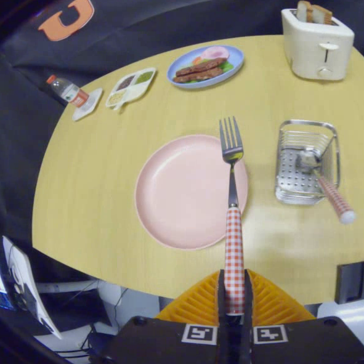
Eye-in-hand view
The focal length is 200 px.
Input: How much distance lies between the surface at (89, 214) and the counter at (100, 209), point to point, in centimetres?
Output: Approx. 4.7 cm.
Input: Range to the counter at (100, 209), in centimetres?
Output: Approx. 43.7 cm.
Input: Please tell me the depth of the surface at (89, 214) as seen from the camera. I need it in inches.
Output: Approx. 17.7 in.
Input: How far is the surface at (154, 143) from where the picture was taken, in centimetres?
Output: Approx. 42.5 cm.
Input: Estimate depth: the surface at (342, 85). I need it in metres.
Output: Approx. 0.279 m.
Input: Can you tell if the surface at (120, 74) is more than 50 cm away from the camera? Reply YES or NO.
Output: YES.
